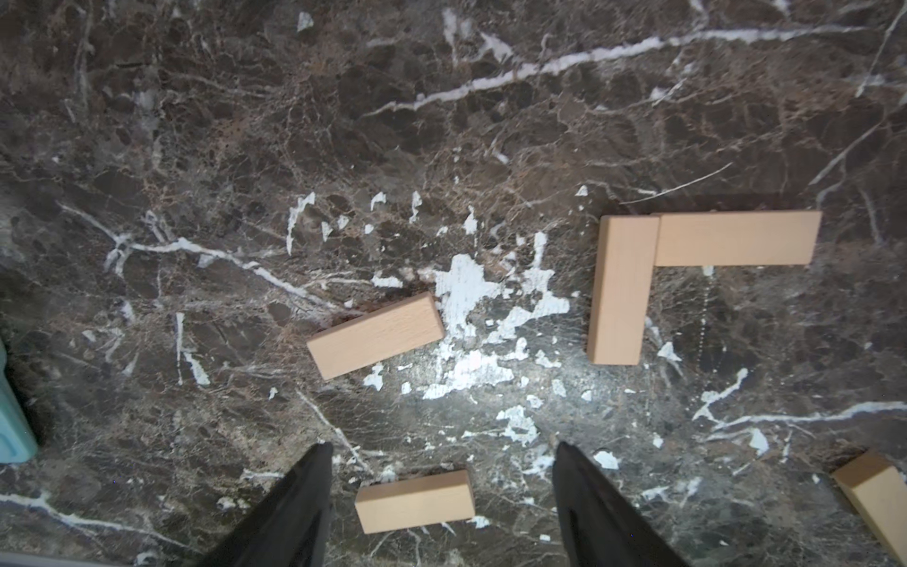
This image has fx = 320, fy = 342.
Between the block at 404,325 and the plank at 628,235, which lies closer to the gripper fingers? block
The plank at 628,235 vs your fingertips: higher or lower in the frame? higher
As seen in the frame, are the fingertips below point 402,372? yes
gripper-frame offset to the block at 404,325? left: 1.0 inches, down: 1.1 inches and forward: 4.4 inches
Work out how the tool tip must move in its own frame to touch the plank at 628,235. right: 4.3 inches, up: 1.1 inches and forward: 4.7 inches
